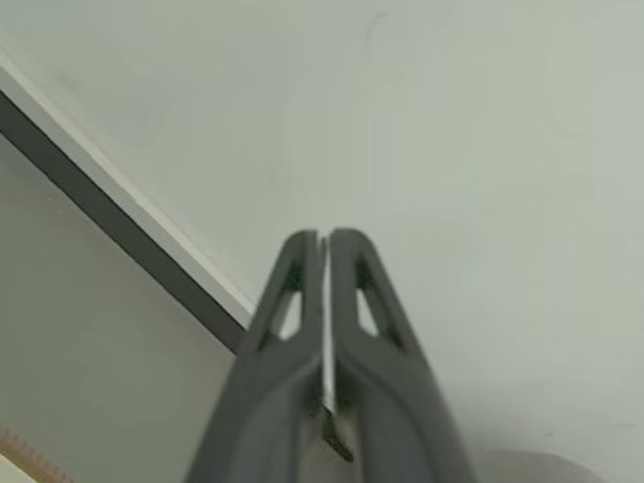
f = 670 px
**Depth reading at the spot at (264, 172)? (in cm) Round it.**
67 cm from the camera.

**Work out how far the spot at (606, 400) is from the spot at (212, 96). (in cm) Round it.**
Roughly 58 cm in a straight line.

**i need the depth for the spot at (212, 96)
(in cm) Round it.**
Maybe 62 cm.

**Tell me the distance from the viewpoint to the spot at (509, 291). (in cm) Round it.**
That's 72 cm.

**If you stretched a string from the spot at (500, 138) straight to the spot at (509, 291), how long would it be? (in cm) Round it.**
Roughly 19 cm.

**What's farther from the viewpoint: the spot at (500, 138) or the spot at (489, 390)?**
The spot at (489, 390), it's more distant.

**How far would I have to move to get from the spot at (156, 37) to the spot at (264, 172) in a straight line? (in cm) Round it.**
approx 17 cm

